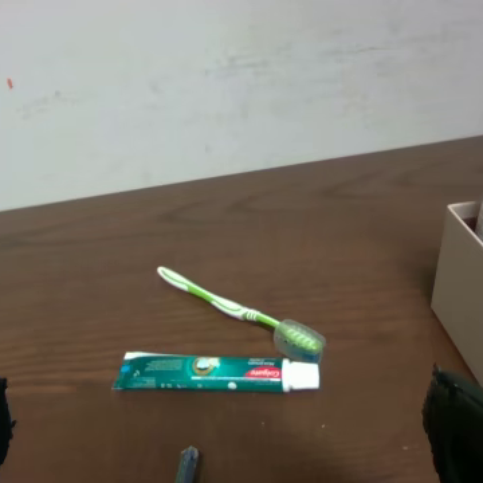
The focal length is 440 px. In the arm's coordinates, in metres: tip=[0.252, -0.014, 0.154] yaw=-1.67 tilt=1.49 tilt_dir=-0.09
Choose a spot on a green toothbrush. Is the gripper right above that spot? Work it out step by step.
Green toothbrush: pixel (299, 341)
Spot straight below the gripper: below the image
Error right in the image ~ 0.048 m
Error up in the image ~ 0.163 m
Image right, in the arm's axes = (cos(yaw), sin(yaw)) = (cos(-1.67), sin(-1.67)) = (-0.099, -0.995)
Image up, in the arm's axes = (-sin(yaw), cos(yaw)) = (0.995, -0.099)
Move = error right * image right + error up * image up = 0.048 * (-0.099, -0.995) + 0.163 * (0.995, -0.099) = (0.157, -0.064) m
Goal = tip + move = (0.252, -0.014) + (0.157, -0.064) = (0.409, -0.078) m
Length of the move = sqrt(0.157**2 + (-0.064)**2) = 0.170 m
Lined up (within 0.02 m)? 0.170 >= 0.02, so no
